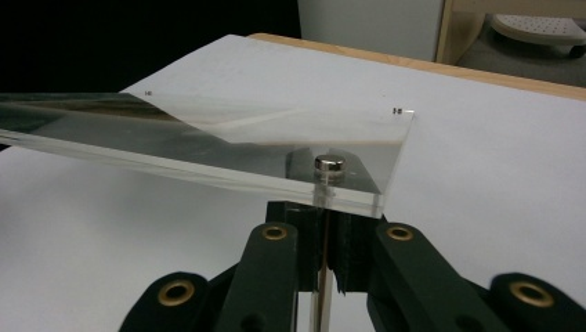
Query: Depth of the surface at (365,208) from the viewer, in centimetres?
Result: 7.4 centimetres.
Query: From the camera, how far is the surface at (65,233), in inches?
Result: 9.5 inches.
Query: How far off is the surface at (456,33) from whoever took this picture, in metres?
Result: 1.272 metres.
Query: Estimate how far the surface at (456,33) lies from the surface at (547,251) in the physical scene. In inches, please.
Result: 54.2 inches.
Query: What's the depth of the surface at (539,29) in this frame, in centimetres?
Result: 129.7 centimetres.
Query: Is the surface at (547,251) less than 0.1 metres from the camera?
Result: No.
